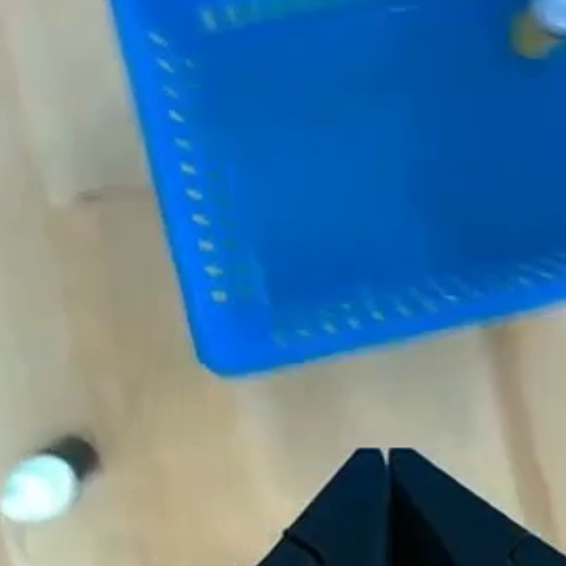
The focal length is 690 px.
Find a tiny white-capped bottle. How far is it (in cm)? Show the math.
Pixel: (41, 484)
Endpoints: (33, 455), (66, 512)
Apparent size = sqrt((66 - 33)**2 + (512 - 455)**2) = 66 px
True size ~ 1.9 cm
Depth = focal length * true size / apparent size = 690 * 1.9 / 66 = 19.9 cm
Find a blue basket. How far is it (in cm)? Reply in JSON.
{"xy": [444, 163], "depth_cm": 22.9}
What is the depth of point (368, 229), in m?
0.230
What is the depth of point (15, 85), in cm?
22.3
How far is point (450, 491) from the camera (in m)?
0.089
